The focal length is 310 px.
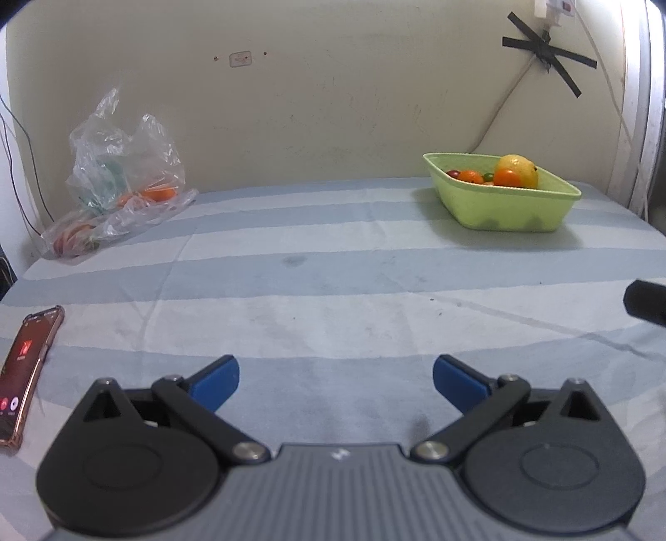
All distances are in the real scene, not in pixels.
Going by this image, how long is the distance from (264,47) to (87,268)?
405 mm

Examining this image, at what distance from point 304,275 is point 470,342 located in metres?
0.144

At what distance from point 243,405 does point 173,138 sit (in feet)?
1.540

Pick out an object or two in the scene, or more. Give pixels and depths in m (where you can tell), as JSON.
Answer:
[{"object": "crumpled clear plastic bag", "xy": [120, 183]}, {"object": "big yellow fruit", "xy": [518, 168], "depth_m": 0.332}, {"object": "phone", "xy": [25, 371]}, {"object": "light green basket", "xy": [503, 208], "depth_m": 0.279}]

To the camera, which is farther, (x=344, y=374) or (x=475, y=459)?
(x=344, y=374)

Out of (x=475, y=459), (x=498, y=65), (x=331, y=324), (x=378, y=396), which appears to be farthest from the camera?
(x=498, y=65)

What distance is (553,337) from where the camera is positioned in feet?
0.602

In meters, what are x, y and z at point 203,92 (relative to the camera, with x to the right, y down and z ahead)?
(-0.218, -0.308, 0.387)

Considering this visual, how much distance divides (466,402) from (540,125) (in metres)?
0.566

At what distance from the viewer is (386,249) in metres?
0.285

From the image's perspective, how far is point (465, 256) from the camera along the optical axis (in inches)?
10.60

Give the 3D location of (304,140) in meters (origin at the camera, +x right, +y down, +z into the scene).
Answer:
(-0.059, -0.232, 0.454)

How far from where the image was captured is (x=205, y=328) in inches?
8.54

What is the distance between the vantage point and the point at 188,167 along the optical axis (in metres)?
0.461

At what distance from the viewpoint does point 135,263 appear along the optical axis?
0.305m

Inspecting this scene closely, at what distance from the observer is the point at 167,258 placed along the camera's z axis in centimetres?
30.6

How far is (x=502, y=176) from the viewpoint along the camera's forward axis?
310mm

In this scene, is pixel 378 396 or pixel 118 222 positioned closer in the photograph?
pixel 378 396
